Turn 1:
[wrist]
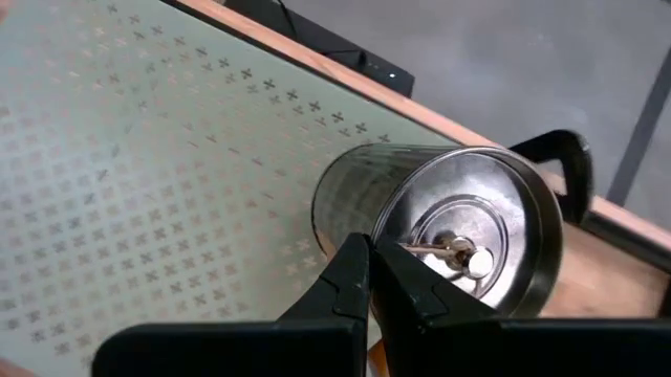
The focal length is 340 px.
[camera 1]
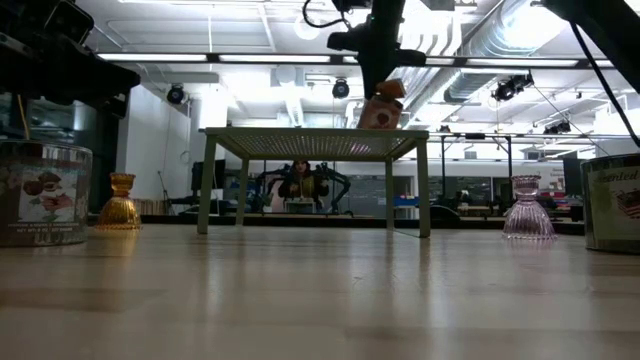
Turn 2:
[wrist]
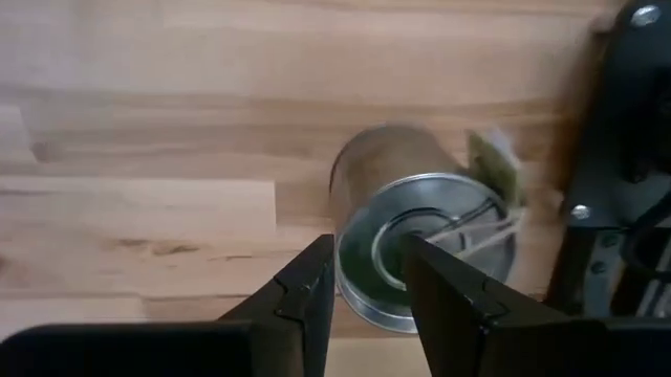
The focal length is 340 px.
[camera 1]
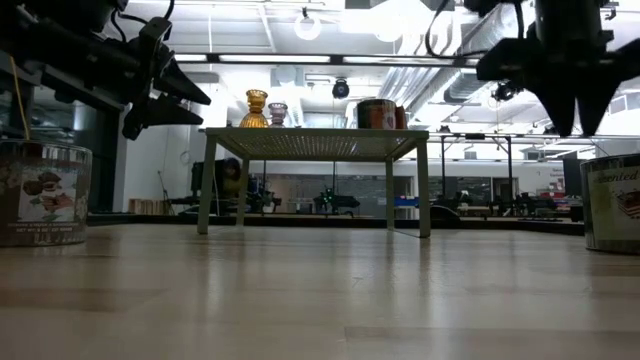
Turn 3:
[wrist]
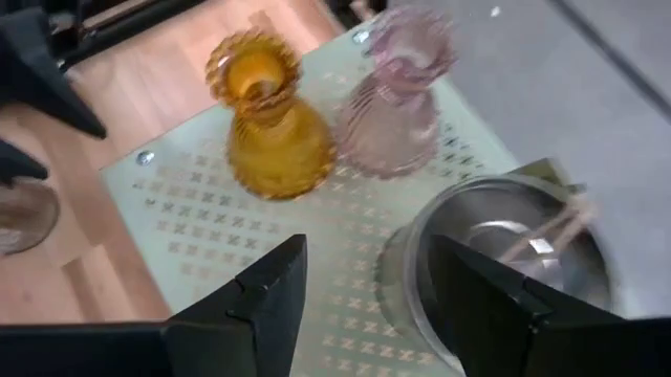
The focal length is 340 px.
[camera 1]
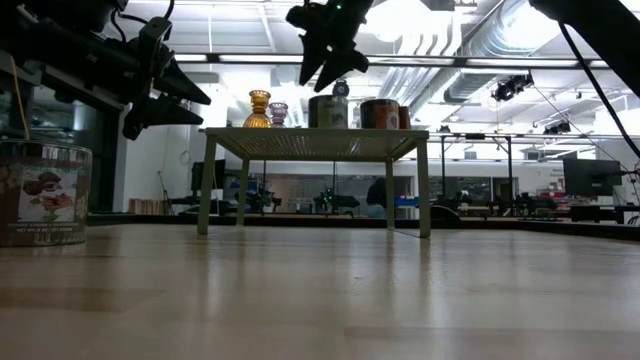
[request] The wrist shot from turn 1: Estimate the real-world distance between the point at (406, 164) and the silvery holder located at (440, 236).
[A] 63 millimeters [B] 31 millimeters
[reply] B
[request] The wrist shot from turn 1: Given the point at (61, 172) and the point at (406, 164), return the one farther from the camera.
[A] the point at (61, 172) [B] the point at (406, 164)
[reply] A
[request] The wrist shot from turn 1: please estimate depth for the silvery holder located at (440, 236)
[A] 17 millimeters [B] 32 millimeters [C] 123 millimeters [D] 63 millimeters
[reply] C
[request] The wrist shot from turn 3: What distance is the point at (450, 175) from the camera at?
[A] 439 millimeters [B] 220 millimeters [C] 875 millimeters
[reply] B
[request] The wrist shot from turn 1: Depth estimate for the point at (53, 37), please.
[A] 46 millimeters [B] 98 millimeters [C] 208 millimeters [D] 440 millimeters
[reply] C
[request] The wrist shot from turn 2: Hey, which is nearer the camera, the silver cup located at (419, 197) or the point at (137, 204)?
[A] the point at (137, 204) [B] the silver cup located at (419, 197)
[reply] B
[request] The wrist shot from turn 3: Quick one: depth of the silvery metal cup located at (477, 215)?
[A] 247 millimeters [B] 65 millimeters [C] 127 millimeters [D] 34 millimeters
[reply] C
